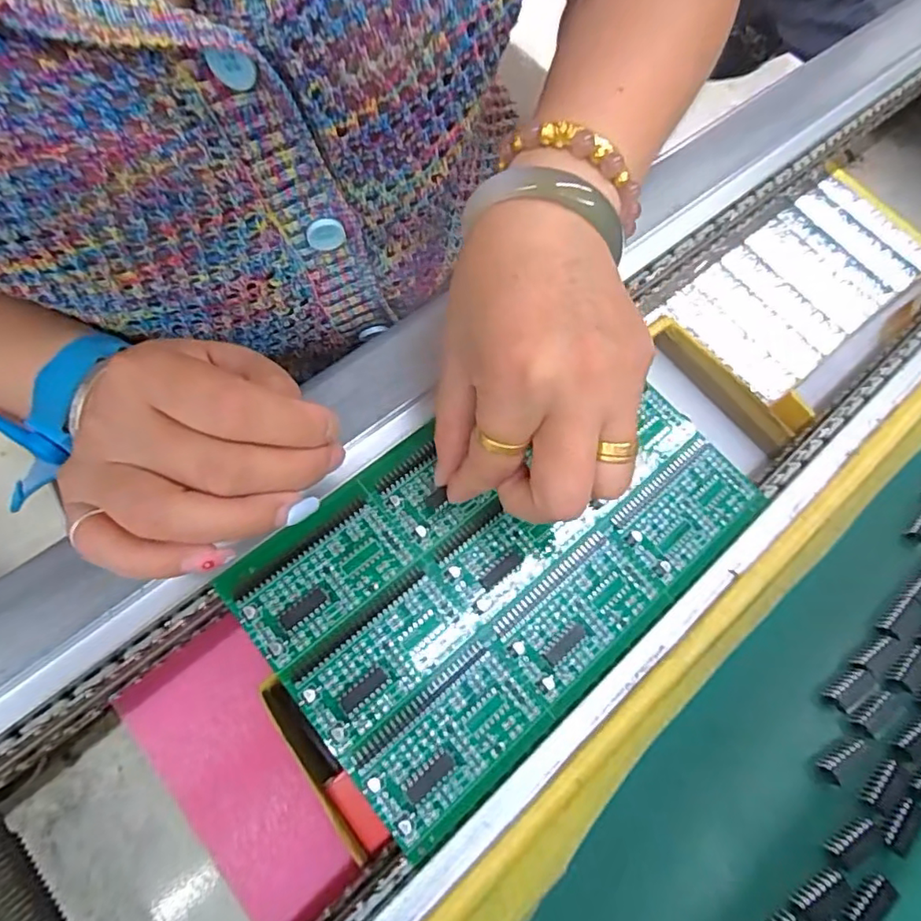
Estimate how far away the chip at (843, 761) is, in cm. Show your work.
Opposite edges: (821, 777), (868, 739)
True size ~ 2.2 cm
Size in pixels = sqrt((868 - 821)**2 + (777 - 739)**2) = 60 px
Focal length ~ 570 px
Distance from the camera = focal length * true size / size in pixels = 570 * 2.2 / 60 = 20.9 cm
